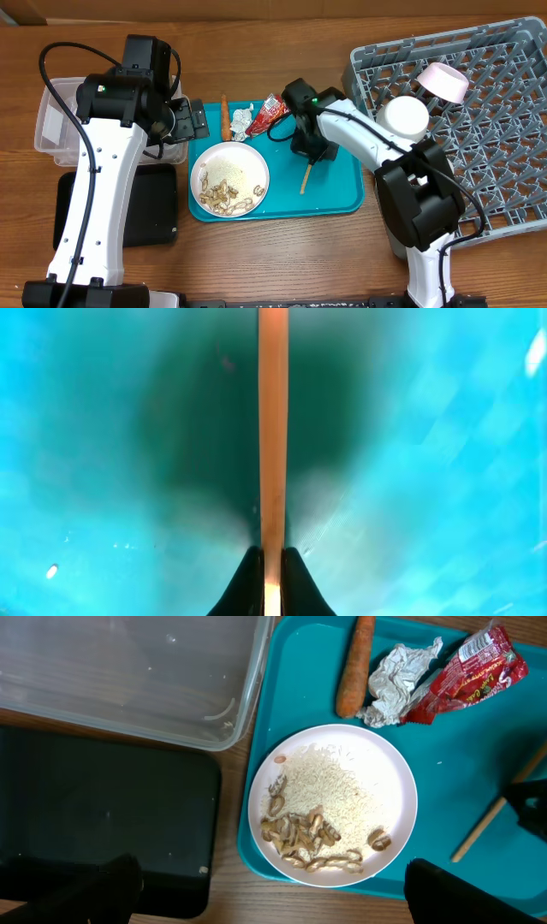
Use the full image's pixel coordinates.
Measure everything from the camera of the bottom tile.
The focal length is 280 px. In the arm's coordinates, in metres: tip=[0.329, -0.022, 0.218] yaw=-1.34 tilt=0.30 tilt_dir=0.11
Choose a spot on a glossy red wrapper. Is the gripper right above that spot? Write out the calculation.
Glossy red wrapper: at (466, 675)
Spot straight below the gripper: (266, 772)
Offset right in the picture ≈ 0.199 m
Offset up in the picture ≈ 0.102 m
Picture right, in the arm's axes = (cos(yaw), sin(yaw)) = (cos(-1.34), sin(-1.34)) = (0.229, -0.973)
Picture up, in the arm's axes = (-sin(yaw), cos(yaw)) = (0.973, 0.229)
Move = offset right × picture right + offset up × picture up = 0.199 × (0.229, -0.973) + 0.102 × (0.973, 0.229) = (0.145, -0.170) m
Target = tip + move = (0.329, -0.022) + (0.145, -0.170) = (0.474, -0.192) m
Distance to move = √(0.145² + (-0.170)²) = 0.223 m
Lined up (within 0.02 m)? 0.223 ≥ 0.02, so no
